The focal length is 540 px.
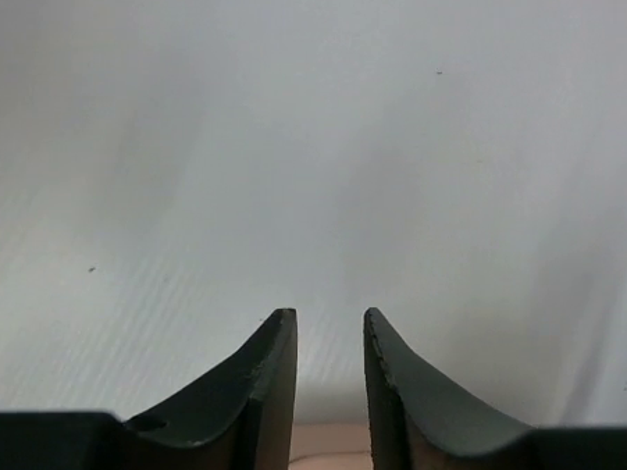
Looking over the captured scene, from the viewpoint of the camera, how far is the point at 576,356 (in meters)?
0.336

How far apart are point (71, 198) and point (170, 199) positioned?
0.139ft

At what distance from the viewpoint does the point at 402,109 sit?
287 mm

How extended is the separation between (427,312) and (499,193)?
0.080 m

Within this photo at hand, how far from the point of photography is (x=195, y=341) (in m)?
0.261

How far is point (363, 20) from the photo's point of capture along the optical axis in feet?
0.909

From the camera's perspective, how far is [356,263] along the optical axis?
28.5 cm

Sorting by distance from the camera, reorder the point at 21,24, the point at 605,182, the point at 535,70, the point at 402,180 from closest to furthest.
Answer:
the point at 21,24 → the point at 402,180 → the point at 535,70 → the point at 605,182

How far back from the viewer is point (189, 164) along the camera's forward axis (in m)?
0.255

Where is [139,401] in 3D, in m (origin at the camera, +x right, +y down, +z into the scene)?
(-0.082, 0.078, 0.254)

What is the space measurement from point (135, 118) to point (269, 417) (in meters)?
0.189

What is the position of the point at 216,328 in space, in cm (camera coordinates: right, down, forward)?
(-4.7, 4.6, 26.4)

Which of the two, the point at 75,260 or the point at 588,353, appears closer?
the point at 75,260

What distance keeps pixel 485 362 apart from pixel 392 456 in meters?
0.262

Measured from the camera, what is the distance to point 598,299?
33.9 cm

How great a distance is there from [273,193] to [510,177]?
14.1cm

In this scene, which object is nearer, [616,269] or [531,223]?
[531,223]

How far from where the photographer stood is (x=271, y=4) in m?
0.262

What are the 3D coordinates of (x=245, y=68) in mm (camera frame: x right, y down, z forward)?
(-32, -79, 260)

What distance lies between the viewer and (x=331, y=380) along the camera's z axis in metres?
0.284

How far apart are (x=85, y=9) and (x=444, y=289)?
0.224 metres

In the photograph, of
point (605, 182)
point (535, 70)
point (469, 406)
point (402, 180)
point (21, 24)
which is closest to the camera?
point (469, 406)

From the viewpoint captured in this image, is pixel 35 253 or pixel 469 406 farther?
pixel 35 253
